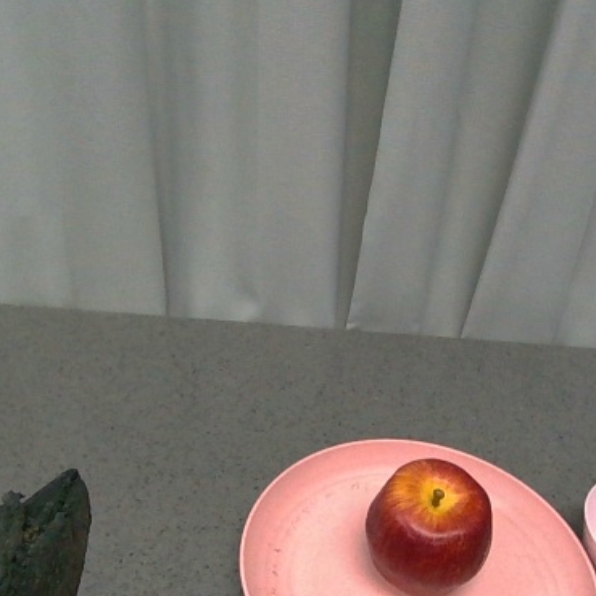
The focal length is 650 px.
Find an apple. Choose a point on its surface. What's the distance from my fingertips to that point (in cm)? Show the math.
Where the fingertips would meet: at (355, 490), depth ≈ 10.2 cm
Apple: at (429, 516), depth ≈ 38.5 cm
Ahead = object depth - fingertip depth = 38.5 - 10.2 = 28.3 cm
Right of the fingertips ≈ 7.3 cm
Down from the fingertips ≈ 6.7 cm
Straight-line distance = √(ahead² + right² + down²) = √(28.3² + 7.3² + 6.7²) = 30.0 cm
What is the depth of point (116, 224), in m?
0.670
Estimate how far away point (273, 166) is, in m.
0.621
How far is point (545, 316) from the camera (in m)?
0.693
